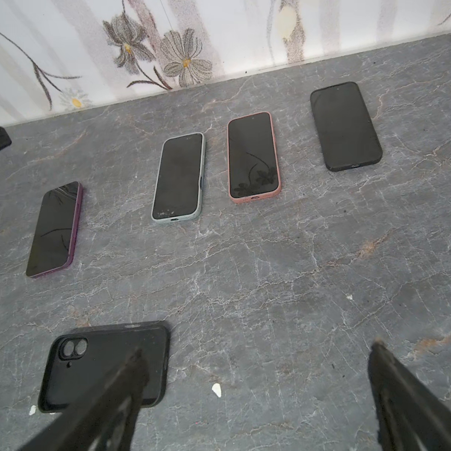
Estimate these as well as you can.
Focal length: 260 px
In the image, is the black case located at (76, 371) down or up with respect to the purple-cased phone? Answer: down
Is 4 inches forward too far, in the sense that the gripper's fingertips would go past the purple-cased phone? Answer: no
Can you tell if the purple-cased phone is to the left of your hand? Answer: yes
